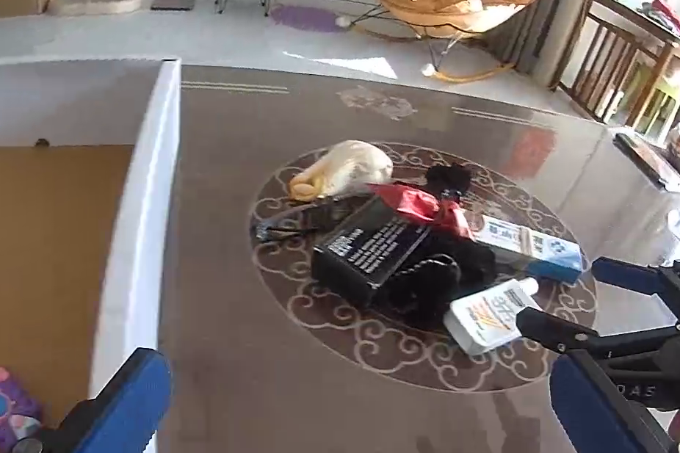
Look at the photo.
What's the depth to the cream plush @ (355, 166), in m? 0.423m
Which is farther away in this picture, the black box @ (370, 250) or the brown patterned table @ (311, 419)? the black box
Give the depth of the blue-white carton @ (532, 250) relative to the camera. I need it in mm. 414mm
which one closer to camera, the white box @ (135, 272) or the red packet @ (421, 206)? the white box
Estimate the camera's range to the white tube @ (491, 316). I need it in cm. 34.8cm
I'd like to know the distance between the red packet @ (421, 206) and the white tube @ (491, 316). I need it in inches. 4.2in
